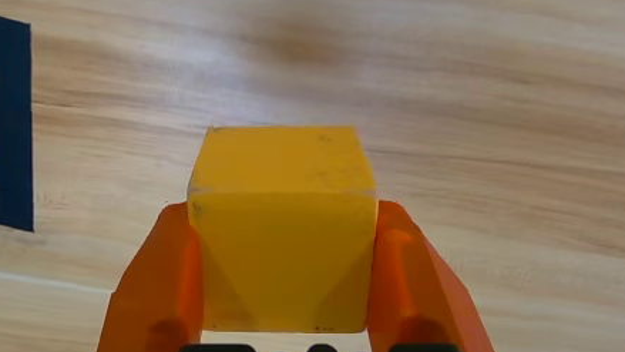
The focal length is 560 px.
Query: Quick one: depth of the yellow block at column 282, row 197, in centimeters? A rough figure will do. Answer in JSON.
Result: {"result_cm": 12}
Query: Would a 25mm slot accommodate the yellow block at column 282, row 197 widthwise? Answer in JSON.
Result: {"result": false}
